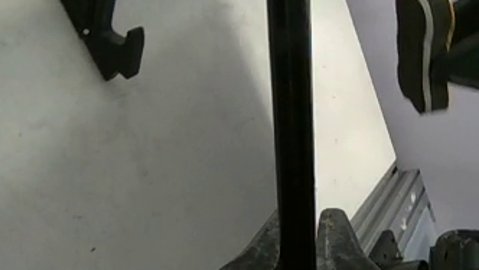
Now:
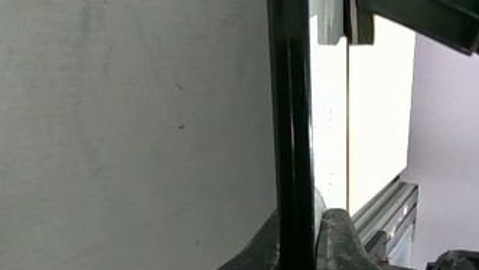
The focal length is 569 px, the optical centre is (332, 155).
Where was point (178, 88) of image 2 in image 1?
[76, 220]
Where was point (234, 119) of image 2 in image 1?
[153, 215]
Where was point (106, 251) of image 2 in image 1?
out of view
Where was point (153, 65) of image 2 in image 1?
[40, 214]
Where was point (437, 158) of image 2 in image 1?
[425, 138]
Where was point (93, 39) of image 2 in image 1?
out of view
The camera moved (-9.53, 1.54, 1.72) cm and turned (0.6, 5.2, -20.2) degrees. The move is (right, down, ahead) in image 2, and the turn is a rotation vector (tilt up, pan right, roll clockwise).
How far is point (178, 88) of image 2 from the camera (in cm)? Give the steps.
In image 1: (76, 220)
Lens distortion: small
Corrected for the turn = (76, 220) rotated by (-0.6, -5.2, 20.2) degrees = (4, 123)
Disparity in x = 4 - 178 = -174 px
Pixels from centre = 4 - 332 = -328 px
Depth = (focal length * move right - pixels from centre * move ahead) / disparity = (569 * (-9.53) - (-328) * 1.72) / (-174) = (-5422.57 - (-564.16)) / (-174) = -4858.41 / (-174) = 27.9 cm
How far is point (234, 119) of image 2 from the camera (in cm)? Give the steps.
In image 1: (153, 215)
Lens distortion: small
Corrected for the turn = (153, 215) rotated by (-0.6, -5.2, 20.2) degrees = (84, 146)
Disparity in x = 84 - 234 = -150 px
Pixels from centre = 84 - 332 = -248 px
Depth = (focal length * move right - pixels from centre * move ahead) / disparity = (569 * (-9.53) - (-248) * 1.72) / (-150) = (-5422.57 - (-426.56)) / (-150) = -4996.01 / (-150) = 33.3 cm
